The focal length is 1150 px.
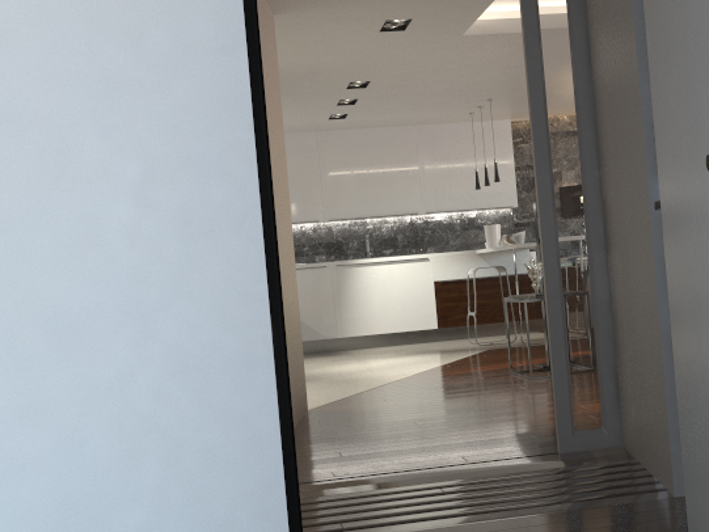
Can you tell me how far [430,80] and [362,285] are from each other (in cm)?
327

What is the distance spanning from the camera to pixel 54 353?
2.45 metres

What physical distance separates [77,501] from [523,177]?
38.6 ft

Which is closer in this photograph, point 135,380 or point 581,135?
point 135,380

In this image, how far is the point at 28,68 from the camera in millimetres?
2459

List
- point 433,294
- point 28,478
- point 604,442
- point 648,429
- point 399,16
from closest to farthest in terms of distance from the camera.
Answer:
point 28,478 → point 648,429 → point 604,442 → point 399,16 → point 433,294

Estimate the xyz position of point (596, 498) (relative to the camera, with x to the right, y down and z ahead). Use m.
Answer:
(0.82, 0.79, 3.85)

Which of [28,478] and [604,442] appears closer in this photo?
[28,478]

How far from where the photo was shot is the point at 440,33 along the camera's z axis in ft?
27.0

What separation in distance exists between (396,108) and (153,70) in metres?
9.46

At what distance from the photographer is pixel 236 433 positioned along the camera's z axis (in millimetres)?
2489

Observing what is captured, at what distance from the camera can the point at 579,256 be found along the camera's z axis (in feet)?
15.9

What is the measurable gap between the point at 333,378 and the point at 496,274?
4041 mm

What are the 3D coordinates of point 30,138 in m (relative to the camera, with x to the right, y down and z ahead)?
(-0.67, -0.26, 2.46)

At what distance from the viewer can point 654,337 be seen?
152 inches

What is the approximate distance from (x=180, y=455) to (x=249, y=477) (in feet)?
0.50

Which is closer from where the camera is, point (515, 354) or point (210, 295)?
point (210, 295)

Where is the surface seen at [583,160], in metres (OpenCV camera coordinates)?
(0.98, -0.45, 4.85)

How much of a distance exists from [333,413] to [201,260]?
15.2 feet

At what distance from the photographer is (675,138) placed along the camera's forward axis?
2.43 m

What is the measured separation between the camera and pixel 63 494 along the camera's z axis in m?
2.45

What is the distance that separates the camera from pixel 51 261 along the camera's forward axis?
96.7 inches

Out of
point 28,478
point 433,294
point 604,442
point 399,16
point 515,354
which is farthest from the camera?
point 433,294
